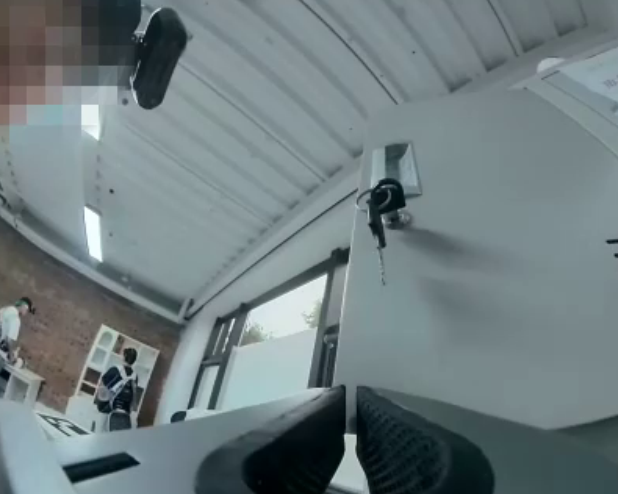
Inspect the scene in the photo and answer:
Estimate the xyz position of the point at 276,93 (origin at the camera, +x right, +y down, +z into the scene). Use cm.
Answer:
(-22.1, -92.7, 133.9)

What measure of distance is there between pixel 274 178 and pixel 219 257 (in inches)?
54.45

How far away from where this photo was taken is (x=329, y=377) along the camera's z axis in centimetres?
115.8

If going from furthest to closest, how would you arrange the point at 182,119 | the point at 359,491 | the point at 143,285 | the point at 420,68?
1. the point at 143,285
2. the point at 182,119
3. the point at 420,68
4. the point at 359,491

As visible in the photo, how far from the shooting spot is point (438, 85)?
3.489 ft

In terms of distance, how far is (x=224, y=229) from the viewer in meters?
2.388

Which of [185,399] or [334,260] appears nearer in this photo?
[334,260]

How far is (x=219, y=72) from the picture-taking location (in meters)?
1.294

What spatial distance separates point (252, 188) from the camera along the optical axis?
1933 mm

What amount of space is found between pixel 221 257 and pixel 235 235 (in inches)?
19.74

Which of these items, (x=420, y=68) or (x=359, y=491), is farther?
(x=420, y=68)

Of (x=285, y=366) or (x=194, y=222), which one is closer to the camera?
(x=285, y=366)

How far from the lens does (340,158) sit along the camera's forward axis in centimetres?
157.8

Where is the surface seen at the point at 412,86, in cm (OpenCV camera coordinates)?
(53.0, -91.1, 112.1)

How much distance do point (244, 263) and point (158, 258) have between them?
5.263 ft

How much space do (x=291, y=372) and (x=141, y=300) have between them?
3.352 meters

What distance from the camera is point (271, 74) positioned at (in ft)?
4.122

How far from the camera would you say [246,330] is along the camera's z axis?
8.437 ft

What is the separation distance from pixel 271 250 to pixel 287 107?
47.36 inches

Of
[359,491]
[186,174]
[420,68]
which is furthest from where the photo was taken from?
[186,174]

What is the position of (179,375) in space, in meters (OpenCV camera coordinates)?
(-1.850, 1.696, 2.847)

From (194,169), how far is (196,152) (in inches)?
6.65

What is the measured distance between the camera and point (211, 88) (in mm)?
1375
